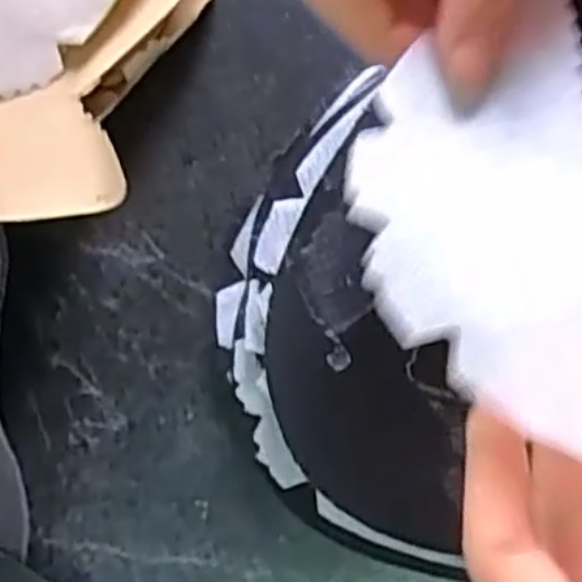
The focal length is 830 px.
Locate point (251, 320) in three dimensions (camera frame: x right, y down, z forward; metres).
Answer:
(-0.013, 0.009, 0.289)

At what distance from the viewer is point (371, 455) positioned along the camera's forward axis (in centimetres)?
26.5

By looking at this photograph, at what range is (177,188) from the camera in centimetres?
32.1

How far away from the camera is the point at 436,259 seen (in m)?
0.188

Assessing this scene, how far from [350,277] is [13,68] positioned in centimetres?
14.6

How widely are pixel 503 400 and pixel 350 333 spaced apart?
0.305 ft

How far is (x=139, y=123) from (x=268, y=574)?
17.0 cm

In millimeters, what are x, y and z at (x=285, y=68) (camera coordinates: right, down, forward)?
(-2, -90, 323)

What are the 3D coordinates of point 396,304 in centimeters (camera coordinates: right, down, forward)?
(2.3, 0.2, 18.3)

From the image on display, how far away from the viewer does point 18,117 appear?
0.992 ft

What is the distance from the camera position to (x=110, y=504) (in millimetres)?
310

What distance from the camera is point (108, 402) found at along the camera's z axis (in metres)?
0.315

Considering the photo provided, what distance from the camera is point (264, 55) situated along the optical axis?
0.324 metres

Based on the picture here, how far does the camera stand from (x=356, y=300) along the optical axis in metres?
0.275

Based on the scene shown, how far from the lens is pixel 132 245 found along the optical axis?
12.65 inches

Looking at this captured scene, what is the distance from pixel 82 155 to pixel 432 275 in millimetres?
151

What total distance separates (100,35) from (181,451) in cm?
15.2
